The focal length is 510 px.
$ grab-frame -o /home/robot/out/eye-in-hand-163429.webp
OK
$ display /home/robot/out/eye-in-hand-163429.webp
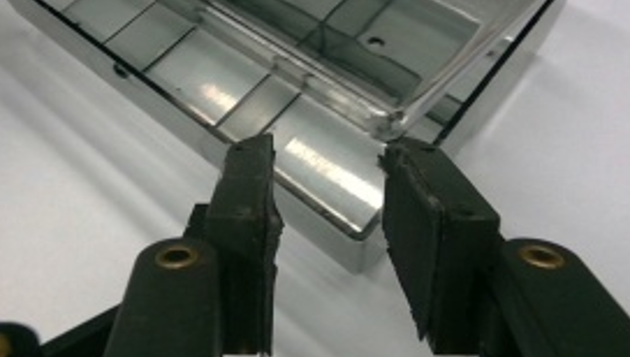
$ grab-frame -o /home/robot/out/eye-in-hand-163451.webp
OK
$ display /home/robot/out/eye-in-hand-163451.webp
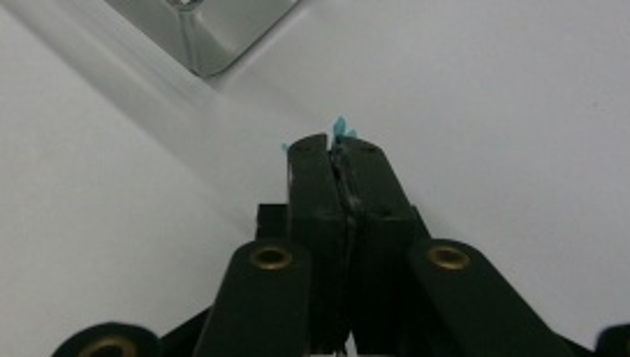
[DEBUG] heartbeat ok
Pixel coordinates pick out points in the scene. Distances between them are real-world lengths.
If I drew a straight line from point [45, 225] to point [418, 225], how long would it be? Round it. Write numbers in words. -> Eleven centimetres
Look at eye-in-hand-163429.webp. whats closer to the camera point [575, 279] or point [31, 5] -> Point [575, 279]
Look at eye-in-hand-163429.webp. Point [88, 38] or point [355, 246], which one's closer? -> Point [355, 246]
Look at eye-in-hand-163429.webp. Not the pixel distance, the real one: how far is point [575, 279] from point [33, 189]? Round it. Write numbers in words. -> Eighteen centimetres
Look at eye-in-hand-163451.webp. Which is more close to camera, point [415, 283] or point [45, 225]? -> Point [415, 283]
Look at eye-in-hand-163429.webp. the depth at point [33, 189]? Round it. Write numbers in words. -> Eighteen centimetres
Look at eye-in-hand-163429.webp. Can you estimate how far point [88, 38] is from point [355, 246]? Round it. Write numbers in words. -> Eleven centimetres
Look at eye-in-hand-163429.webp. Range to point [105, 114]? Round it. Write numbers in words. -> Nineteen centimetres
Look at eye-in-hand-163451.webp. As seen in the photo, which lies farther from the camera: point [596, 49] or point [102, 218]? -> Point [596, 49]
